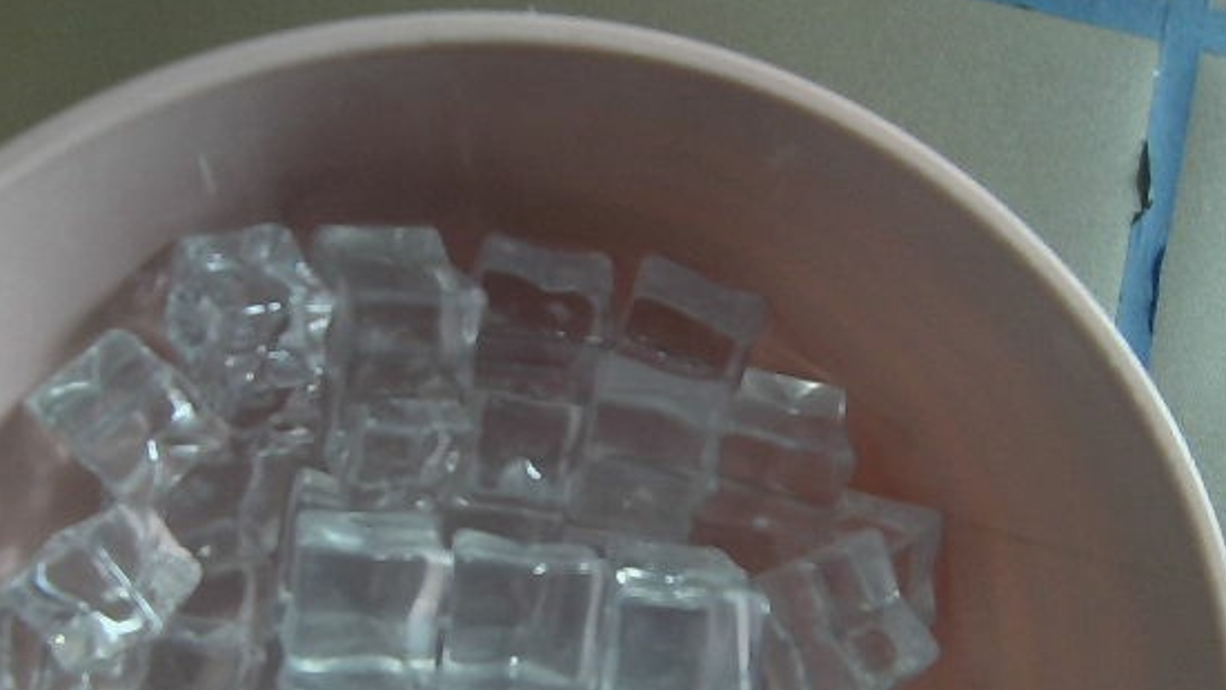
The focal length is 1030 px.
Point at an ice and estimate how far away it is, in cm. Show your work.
Position in the image: (121, 410)
Edges: (73, 359), (180, 476)
Size in pixels = √((180 − 73)² + (476 − 359)²) = 159 px
Actual size ≈ 2.3 cm
Distance = focal length × actual size / size in pixels = 1030 × 2.3 / 159 = 14.9 cm
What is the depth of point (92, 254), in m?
0.14
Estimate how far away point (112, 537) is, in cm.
15.9
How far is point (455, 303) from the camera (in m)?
0.17
